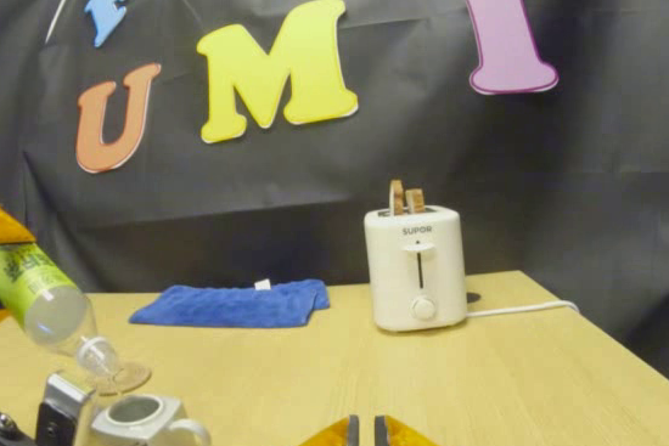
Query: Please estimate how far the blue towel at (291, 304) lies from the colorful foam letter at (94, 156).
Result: 75.7 cm.
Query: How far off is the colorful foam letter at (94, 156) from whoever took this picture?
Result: 81.7 cm.
